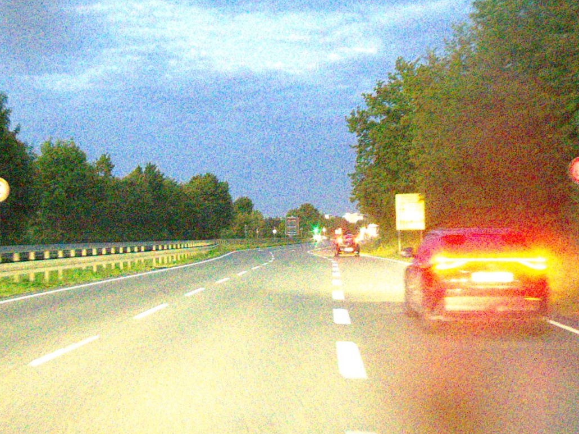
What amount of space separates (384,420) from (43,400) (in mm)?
3092

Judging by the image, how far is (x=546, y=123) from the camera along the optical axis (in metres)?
44.2

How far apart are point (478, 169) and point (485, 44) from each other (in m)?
7.47

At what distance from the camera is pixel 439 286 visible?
517 inches

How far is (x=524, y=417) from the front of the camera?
781 centimetres

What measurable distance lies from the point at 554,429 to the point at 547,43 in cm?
3386

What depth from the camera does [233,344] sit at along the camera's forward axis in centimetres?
1233

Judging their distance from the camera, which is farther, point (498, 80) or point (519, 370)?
point (498, 80)

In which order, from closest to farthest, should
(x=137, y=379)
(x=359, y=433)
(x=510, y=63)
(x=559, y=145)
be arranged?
(x=359, y=433), (x=137, y=379), (x=559, y=145), (x=510, y=63)

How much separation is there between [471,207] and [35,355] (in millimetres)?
46396

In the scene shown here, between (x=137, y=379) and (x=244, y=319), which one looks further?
(x=244, y=319)

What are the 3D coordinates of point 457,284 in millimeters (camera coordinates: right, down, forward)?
(2330, 899, 12852)

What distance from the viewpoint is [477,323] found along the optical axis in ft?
42.9

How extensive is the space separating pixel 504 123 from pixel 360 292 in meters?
19.2

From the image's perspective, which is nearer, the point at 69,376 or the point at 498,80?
the point at 69,376

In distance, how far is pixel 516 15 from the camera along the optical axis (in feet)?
134

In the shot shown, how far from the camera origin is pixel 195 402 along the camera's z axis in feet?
26.8

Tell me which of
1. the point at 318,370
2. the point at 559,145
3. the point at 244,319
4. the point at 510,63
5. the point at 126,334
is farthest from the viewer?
the point at 510,63

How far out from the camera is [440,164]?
55139 mm

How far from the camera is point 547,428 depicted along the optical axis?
7310 mm

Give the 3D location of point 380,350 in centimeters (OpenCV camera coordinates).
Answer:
(118, 167, 1200)

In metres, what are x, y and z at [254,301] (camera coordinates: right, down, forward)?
(-0.79, 1.79, 20.26)

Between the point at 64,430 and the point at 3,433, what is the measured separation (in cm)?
46
